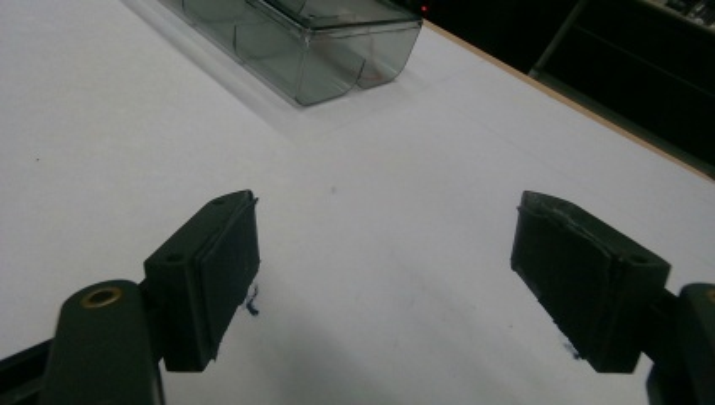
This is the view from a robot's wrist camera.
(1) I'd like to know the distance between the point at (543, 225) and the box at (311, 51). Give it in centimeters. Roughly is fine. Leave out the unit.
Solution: 16
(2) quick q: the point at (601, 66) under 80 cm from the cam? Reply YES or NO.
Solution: NO
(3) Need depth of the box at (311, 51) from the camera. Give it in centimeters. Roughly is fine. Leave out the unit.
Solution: 20
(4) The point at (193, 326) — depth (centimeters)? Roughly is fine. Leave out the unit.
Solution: 6
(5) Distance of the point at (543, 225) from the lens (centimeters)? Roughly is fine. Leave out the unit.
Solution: 9
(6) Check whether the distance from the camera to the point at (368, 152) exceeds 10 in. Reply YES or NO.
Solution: NO
